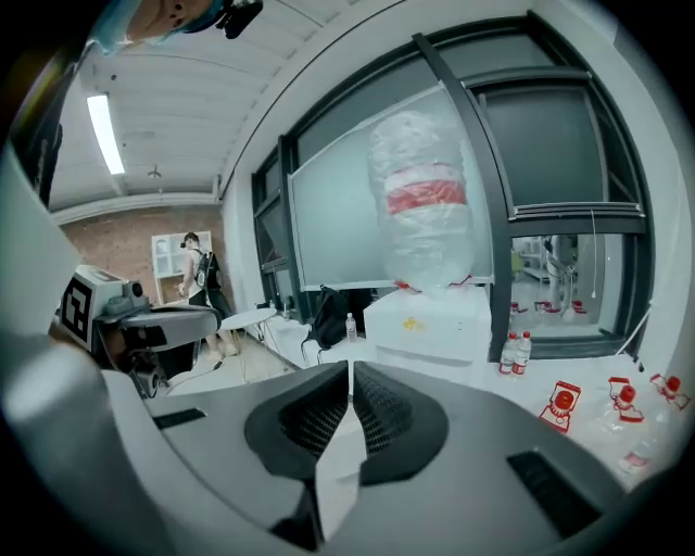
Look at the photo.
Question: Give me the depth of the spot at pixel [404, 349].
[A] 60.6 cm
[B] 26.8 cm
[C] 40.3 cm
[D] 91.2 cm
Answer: C

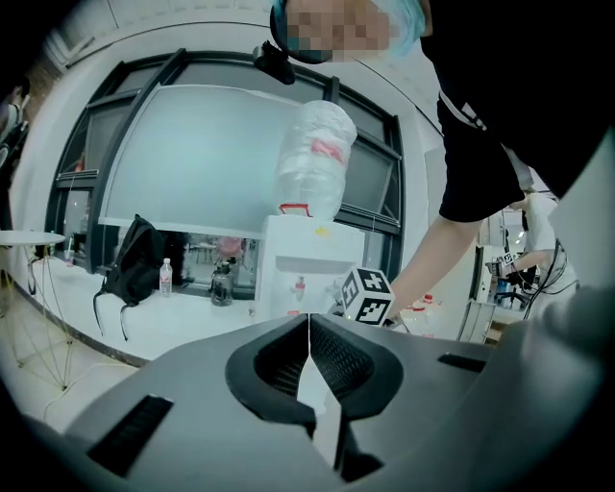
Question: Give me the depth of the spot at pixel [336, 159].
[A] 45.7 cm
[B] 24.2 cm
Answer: A

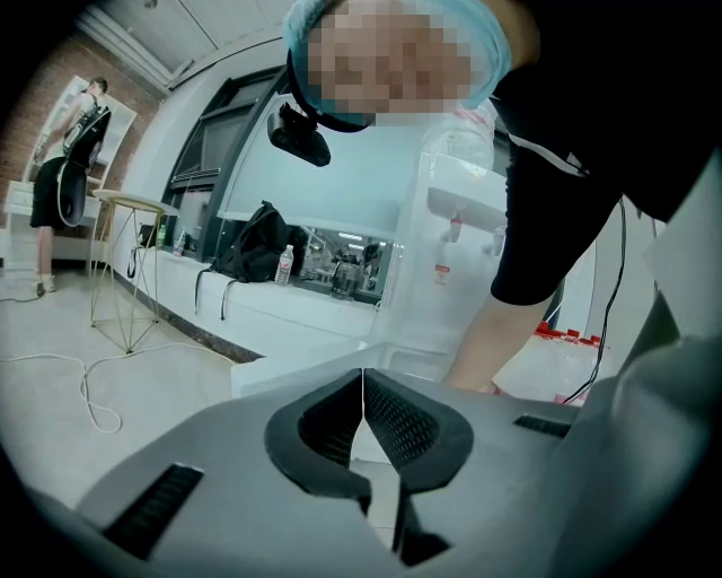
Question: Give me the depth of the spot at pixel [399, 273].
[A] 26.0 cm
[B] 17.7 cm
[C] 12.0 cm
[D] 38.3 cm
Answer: D

